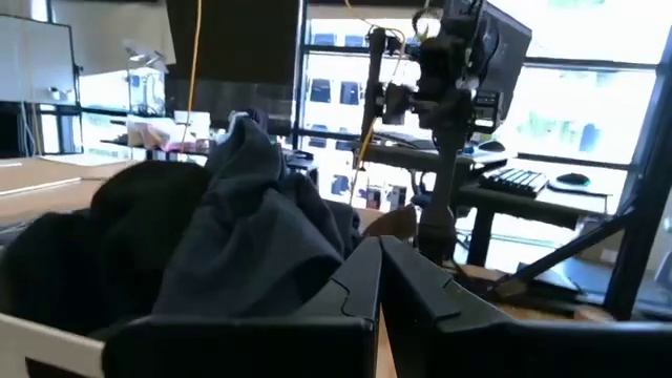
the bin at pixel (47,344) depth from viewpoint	19.7 cm
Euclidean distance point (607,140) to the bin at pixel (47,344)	408.4 cm
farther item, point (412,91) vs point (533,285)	Point (533,285)
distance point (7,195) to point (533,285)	139.5 cm
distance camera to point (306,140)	346.6 cm
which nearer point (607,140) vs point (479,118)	Point (479,118)
